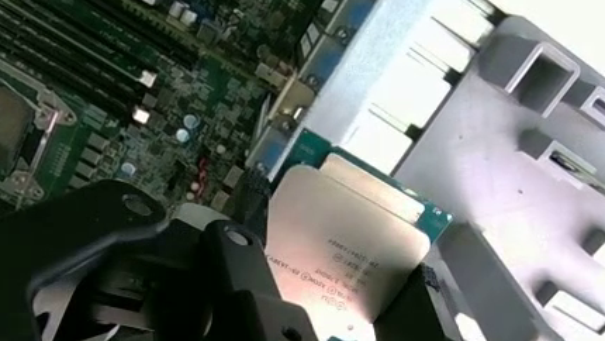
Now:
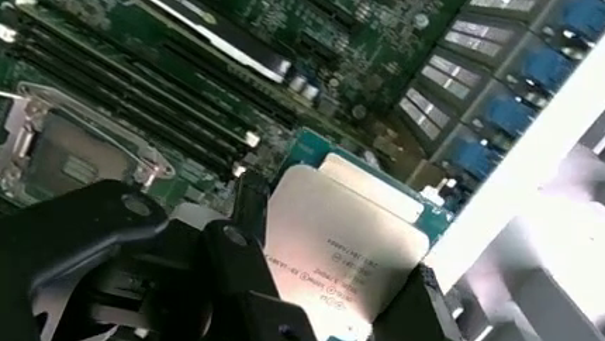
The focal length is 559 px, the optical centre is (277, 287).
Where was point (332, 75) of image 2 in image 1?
[232, 12]
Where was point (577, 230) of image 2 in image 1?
[503, 182]
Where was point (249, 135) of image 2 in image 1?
[145, 75]
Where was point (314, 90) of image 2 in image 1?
[193, 16]
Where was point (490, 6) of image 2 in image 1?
out of view
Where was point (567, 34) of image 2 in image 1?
out of view
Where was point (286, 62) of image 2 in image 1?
out of view
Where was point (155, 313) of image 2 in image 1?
on the gripper
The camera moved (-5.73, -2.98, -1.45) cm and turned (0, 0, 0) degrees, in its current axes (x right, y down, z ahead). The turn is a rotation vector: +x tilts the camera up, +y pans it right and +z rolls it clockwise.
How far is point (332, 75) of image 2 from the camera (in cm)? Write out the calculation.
In image 1: (232, 12)
Lens distortion: small
With the camera's turn undone = (232, 12) rotated by (0, 0, 0) degrees = (232, 12)
Disparity in x = 232 - 332 = -100 px
Pixels from centre = 232 - 277 = -45 px
Depth = (focal length · move right - pixels from centre · move ahead) / disparity = (559 · (-5.73) - (-45) · (-1.45)) / (-100) = (-3203.07 - 65.25) / (-100) = -3268.32 / (-100) = 32.7 cm
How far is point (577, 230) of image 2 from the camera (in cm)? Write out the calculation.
In image 1: (503, 182)
Lens distortion: small
With the camera's turn undone = (503, 182) rotated by (0, 0, 0) degrees = (503, 182)
Disparity in x = 503 - 577 = -74 px
Pixels from centre = 503 - 277 = 226 px
Depth = (focal length · move right - pixels from centre · move ahead) / disparity = (559 · (-5.73) - 226 · (-1.45)) / (-74) = (-3203.07 - (-327.7)) / (-74) = -2875.37 / (-74) = 38.9 cm
